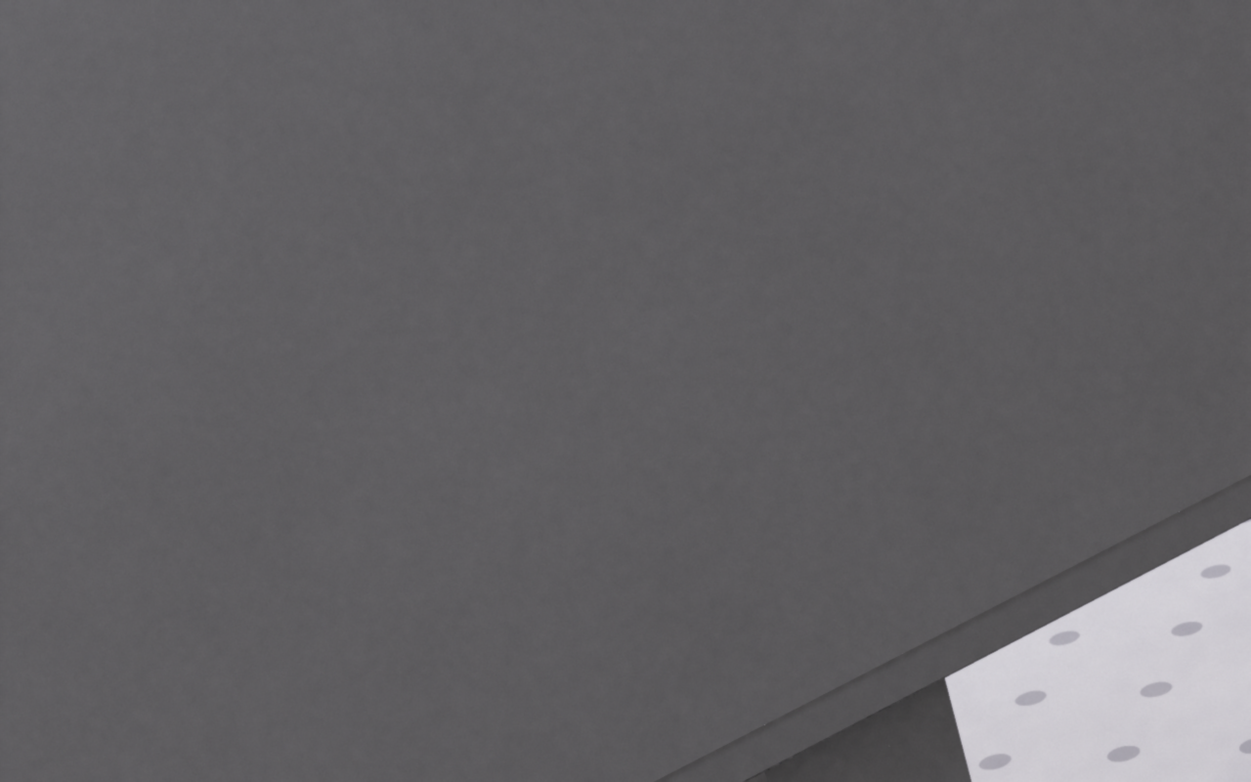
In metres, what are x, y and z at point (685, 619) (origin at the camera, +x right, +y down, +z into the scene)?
(0.014, 0.053, 0.910)

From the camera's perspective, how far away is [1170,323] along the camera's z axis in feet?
3.175

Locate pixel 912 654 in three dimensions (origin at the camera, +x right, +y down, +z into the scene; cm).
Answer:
(7.0, 6.4, 94.5)

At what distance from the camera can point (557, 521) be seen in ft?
2.913

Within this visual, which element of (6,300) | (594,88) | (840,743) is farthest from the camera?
(840,743)

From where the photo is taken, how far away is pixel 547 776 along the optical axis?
89.8 cm

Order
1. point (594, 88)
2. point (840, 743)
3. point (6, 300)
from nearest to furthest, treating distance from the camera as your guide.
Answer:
point (6, 300) → point (594, 88) → point (840, 743)

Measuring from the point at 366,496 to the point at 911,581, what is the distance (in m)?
0.151

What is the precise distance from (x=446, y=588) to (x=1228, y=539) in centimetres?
51.1

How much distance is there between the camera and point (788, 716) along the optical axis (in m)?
0.930

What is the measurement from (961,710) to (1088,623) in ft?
0.208

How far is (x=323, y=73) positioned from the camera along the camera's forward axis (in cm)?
83.9

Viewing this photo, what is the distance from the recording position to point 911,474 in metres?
0.936

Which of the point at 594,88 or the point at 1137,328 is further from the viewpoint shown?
the point at 1137,328

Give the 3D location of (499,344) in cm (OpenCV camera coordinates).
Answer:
(-2.8, -1.0, 87.2)

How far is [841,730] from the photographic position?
0.939 metres

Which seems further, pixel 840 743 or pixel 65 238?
pixel 840 743

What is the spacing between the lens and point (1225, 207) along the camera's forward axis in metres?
0.970

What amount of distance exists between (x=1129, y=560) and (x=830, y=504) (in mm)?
93

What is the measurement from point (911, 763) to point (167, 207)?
0.253m

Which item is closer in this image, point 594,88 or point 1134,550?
point 594,88

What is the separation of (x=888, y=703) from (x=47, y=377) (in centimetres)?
23.7

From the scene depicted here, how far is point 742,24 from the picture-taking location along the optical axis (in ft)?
2.921
